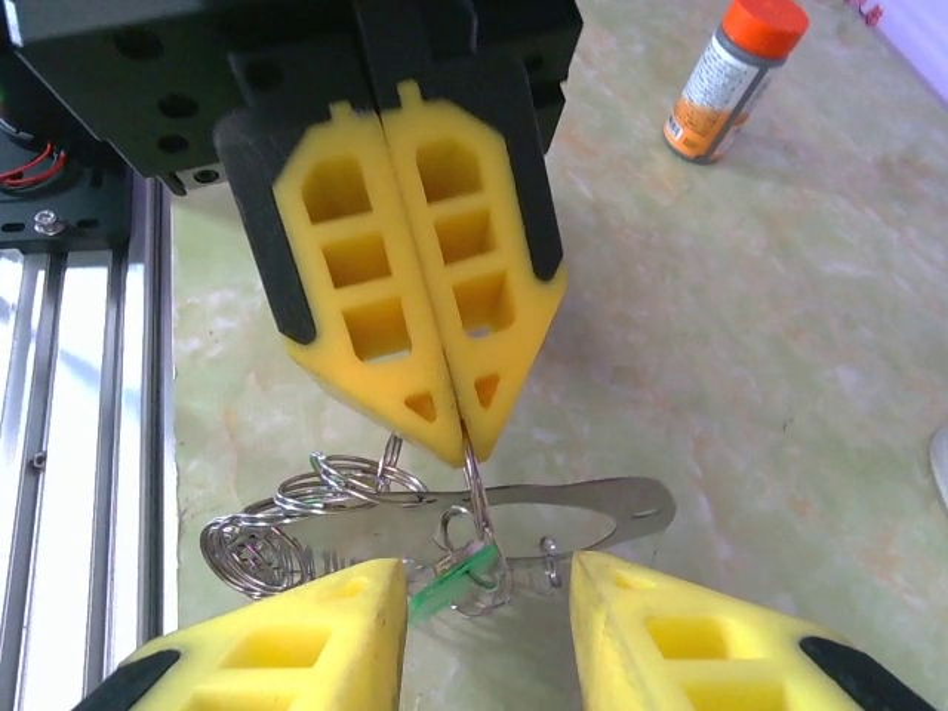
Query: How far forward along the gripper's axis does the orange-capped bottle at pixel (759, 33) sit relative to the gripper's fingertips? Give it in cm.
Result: Looks like 34.9 centimetres.
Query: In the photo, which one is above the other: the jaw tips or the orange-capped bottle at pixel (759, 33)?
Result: In the photo, the orange-capped bottle at pixel (759, 33) is above the jaw tips.
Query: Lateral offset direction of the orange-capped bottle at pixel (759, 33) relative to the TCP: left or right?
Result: I'd say right.
